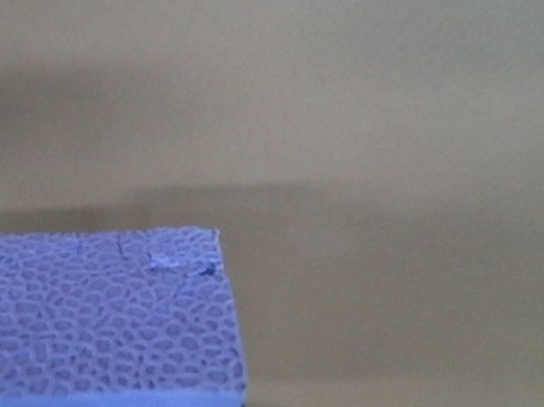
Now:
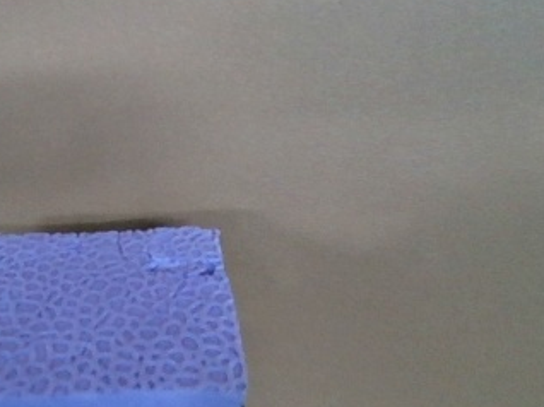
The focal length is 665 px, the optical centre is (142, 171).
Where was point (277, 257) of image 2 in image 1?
[252, 310]
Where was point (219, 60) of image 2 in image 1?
[203, 164]
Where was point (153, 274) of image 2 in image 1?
moved
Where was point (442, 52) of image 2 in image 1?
[377, 158]
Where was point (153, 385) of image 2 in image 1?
moved
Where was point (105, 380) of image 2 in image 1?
moved
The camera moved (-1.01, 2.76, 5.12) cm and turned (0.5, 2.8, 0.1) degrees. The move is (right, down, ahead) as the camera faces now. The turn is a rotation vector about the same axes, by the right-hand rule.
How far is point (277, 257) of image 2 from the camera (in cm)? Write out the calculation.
Same point in image 1: (252, 310)
Lens distortion: small
With the camera's turn undone = (252, 310) rotated by (-0.5, -2.8, -0.1) degrees = (219, 315)
Parallax in x = 219 - 277 = -58 px
Pixels from centre = 219 - 142 = 77 px
Depth = (focal length * move right - pixels from centre * move ahead) / parallax = (665 * (-1.01) - 77 * 5.12) / (-58) = (-671.65 - 394.24) / (-58) = -1065.89 / (-58) = 18.4 cm
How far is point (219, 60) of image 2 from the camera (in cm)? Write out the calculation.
Same point in image 1: (203, 164)
Lens distortion: small
With the camera's turn undone = (203, 164) rotated by (-0.5, -2.8, -0.1) degrees = (170, 170)
Parallax in y = 170 - 60 = 110 px
Pixels from centre = 170 - 171 = -1 px
Depth = (focal length * move down - pixels from centre * move ahead) / parallax = (665 * 2.76 - (-1) * 5.12) / 110 = (1835.4 - (-5.12)) / 110 = 1840.52 / 110 = 16.7 cm
